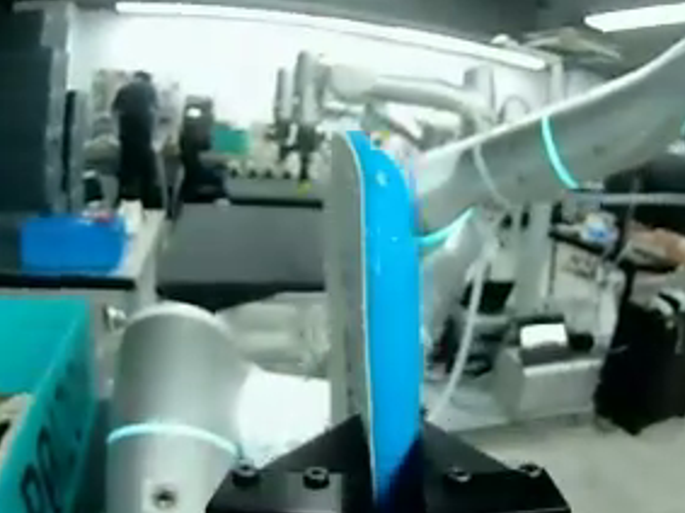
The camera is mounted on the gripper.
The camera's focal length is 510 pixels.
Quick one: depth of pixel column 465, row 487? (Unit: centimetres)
8.2
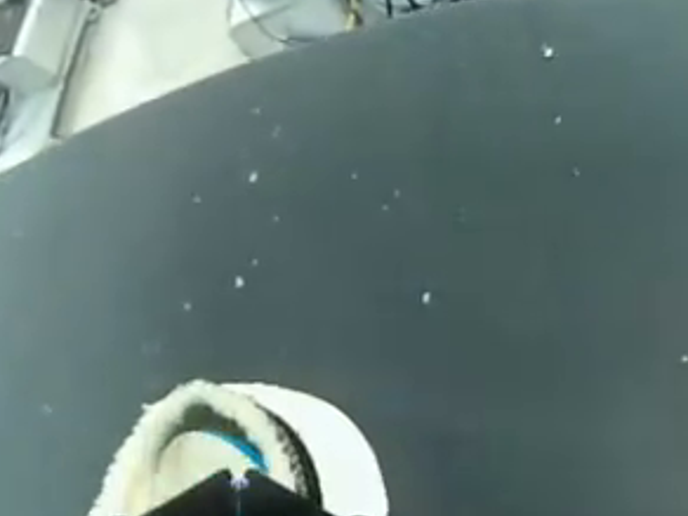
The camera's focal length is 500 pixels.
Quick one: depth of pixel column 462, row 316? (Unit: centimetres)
15.1
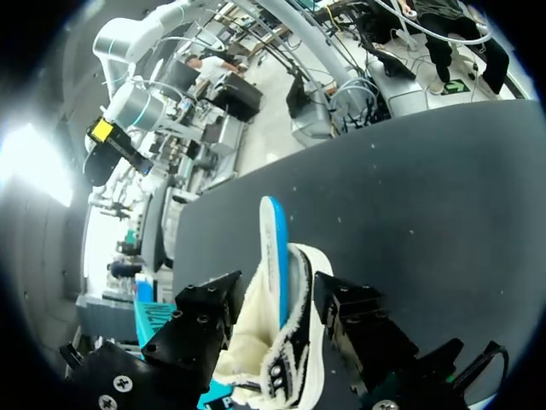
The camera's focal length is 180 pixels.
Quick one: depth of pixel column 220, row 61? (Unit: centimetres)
182.2
